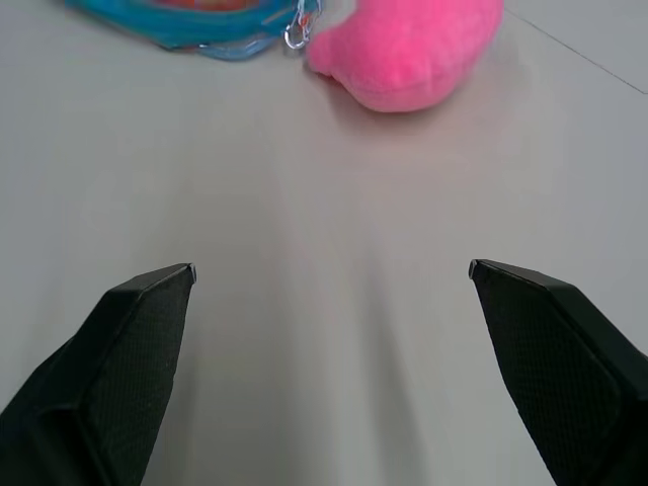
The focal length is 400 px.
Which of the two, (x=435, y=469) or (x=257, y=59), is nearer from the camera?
(x=435, y=469)

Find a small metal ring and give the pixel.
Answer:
(297,35)

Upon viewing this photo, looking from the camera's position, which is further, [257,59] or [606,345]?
[257,59]

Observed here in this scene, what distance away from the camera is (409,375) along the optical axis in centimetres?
16.0

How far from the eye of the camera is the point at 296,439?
0.149 metres

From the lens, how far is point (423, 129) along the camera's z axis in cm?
23.0

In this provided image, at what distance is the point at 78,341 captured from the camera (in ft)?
0.205

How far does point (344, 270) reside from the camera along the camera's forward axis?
0.185 meters

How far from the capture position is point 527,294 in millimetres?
77

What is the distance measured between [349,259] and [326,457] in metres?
0.083

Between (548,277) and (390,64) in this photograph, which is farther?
(390,64)

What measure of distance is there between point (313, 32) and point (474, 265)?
0.223m

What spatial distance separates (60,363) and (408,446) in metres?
0.126

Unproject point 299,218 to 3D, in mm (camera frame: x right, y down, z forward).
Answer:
(-9, -12, 200)

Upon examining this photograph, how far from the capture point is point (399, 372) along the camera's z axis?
16.1 cm

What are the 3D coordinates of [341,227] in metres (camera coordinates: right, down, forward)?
(0.012, -0.007, 0.197)

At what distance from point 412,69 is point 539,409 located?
165 millimetres

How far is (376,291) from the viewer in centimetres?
18.0
